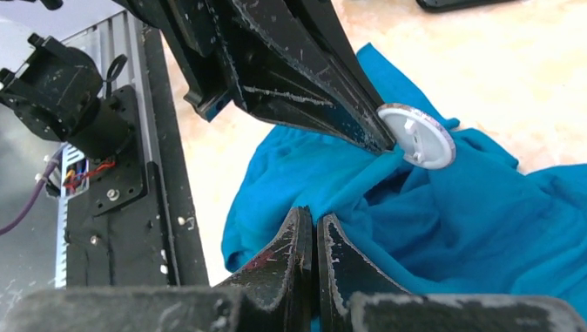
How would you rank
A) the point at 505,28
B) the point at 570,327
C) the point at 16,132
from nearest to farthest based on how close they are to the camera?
the point at 570,327
the point at 505,28
the point at 16,132

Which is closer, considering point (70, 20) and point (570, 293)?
point (570, 293)

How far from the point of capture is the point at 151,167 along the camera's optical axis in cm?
46.7

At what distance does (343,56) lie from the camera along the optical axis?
0.169 meters

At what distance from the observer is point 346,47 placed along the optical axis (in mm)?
170

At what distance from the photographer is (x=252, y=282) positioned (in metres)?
0.078

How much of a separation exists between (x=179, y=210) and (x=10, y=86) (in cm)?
19.4

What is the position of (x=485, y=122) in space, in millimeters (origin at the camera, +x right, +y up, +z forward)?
(190, 43, 357)

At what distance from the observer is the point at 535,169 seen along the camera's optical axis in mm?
319

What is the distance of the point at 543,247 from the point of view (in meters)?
0.276

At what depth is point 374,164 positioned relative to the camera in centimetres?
18.8

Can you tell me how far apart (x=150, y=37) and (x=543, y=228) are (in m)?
0.615

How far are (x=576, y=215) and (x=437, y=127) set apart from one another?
208mm

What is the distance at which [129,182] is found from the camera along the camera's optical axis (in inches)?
17.96

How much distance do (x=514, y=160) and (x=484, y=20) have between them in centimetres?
19.9

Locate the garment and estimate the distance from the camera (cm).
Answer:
[564,239], 27.3 cm

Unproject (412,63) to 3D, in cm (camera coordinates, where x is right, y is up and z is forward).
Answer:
(13.7, 11.9, 42.3)

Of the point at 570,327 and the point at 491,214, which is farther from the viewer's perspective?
the point at 491,214

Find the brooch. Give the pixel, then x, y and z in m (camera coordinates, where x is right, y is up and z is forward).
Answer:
(421, 137), at (0.060, 0.013, 0.170)
